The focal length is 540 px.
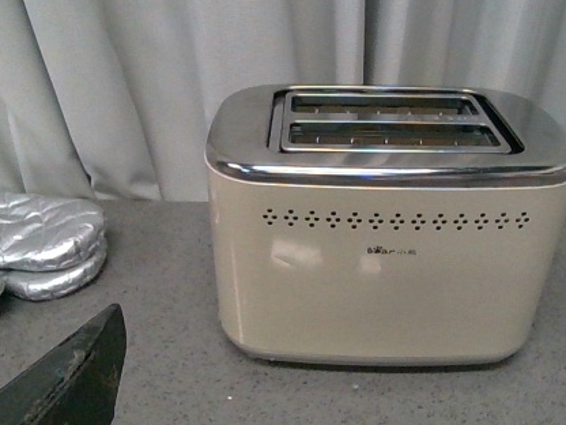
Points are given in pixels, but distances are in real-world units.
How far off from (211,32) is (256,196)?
245 mm

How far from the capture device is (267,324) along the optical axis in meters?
0.404

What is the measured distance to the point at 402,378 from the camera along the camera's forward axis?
423 mm

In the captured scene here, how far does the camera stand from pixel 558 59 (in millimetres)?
591

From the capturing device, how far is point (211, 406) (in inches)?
15.80

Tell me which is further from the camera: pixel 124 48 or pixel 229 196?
pixel 124 48

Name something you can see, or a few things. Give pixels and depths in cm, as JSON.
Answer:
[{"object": "toaster", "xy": [388, 259], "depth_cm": 36.1}]

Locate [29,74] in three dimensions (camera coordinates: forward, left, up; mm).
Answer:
(551, 259, 141)

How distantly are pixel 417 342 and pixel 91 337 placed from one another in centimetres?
34.9

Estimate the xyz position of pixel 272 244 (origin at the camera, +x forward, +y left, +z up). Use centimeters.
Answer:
(36.2, 0.7, -2.1)

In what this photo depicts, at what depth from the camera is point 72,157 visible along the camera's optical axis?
61.4 cm

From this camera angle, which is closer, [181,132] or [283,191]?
[283,191]

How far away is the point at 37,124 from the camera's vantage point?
583 millimetres

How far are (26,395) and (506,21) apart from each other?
0.560 meters

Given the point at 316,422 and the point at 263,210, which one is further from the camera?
the point at 316,422

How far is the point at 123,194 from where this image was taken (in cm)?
64.2

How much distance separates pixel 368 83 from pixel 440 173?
0.281m

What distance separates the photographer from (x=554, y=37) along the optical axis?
58.1 cm
